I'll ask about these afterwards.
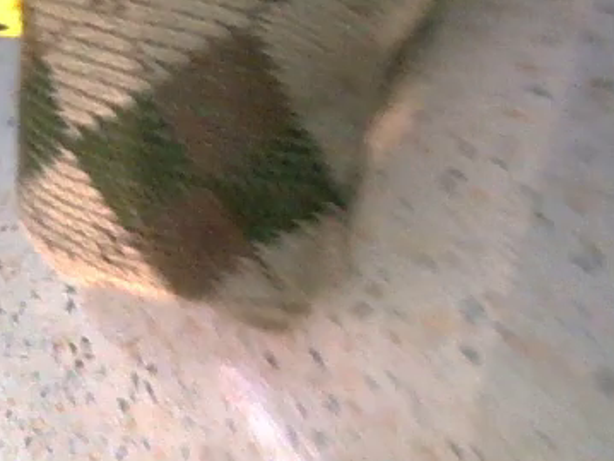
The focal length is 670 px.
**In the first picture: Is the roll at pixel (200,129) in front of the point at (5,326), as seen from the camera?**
yes

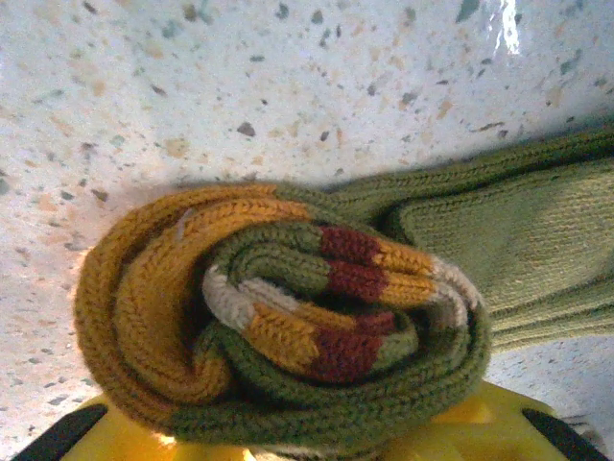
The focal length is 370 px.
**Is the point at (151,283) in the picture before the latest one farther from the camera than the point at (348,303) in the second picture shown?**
yes

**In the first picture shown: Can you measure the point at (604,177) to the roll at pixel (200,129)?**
57 millimetres

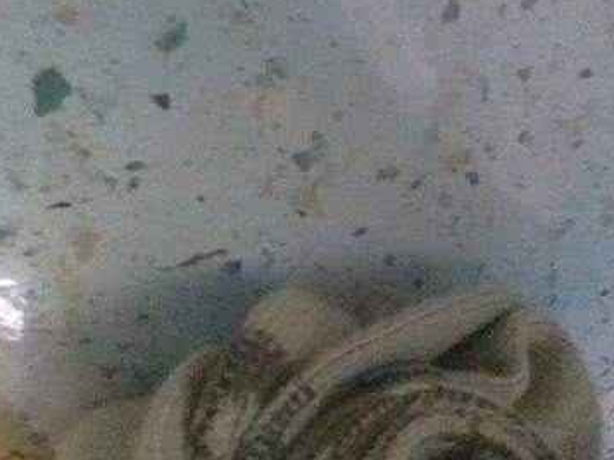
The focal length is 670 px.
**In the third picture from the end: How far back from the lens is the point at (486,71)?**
108 millimetres

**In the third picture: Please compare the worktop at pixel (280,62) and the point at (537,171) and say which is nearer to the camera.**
the worktop at pixel (280,62)

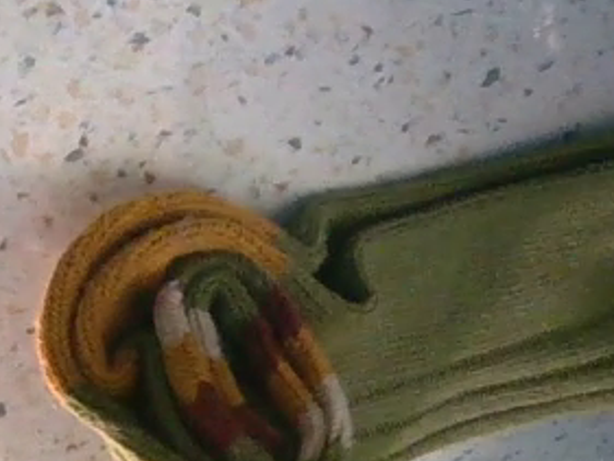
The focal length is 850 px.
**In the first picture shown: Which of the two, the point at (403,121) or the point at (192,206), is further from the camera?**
the point at (403,121)

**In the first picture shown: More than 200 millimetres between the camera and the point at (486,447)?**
no

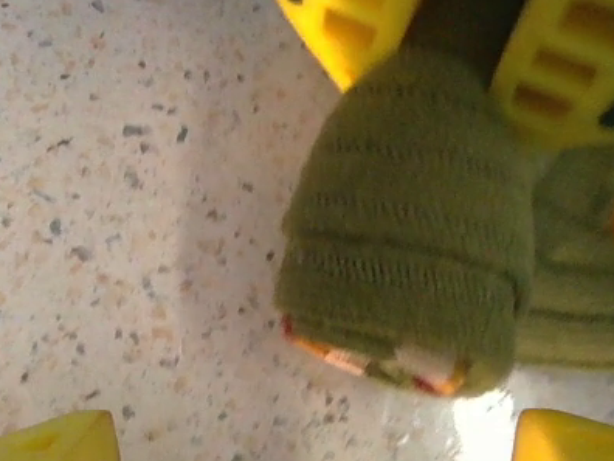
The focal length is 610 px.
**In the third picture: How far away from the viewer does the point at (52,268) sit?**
70 millimetres

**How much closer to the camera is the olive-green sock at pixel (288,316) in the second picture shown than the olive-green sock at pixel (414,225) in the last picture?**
42 millimetres

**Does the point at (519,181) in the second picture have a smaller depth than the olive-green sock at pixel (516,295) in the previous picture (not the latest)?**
yes

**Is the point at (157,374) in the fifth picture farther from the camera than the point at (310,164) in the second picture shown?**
yes

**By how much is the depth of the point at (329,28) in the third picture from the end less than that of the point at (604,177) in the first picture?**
29 millimetres

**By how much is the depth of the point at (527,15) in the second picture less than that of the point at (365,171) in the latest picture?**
42 millimetres

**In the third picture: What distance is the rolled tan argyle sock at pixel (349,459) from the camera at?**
72 millimetres

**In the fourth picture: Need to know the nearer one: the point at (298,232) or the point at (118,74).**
the point at (118,74)

